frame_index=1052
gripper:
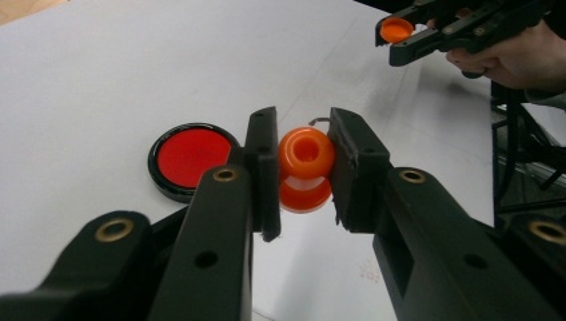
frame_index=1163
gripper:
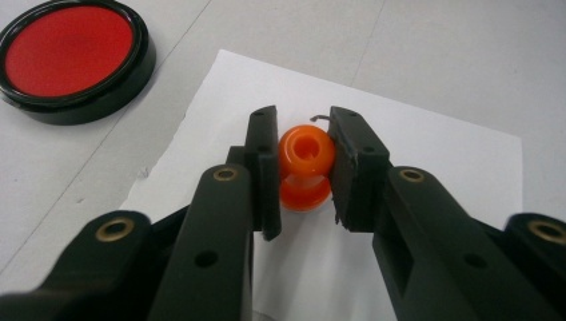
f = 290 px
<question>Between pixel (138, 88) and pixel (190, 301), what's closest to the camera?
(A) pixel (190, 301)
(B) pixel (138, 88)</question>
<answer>A</answer>
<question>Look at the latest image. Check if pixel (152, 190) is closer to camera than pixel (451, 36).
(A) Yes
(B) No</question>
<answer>A</answer>
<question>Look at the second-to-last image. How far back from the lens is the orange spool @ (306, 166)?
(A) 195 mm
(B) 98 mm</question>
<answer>B</answer>
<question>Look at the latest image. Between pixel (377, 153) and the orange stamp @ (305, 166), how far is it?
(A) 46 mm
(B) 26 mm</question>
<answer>B</answer>
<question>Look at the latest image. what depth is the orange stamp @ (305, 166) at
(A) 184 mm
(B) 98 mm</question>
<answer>B</answer>
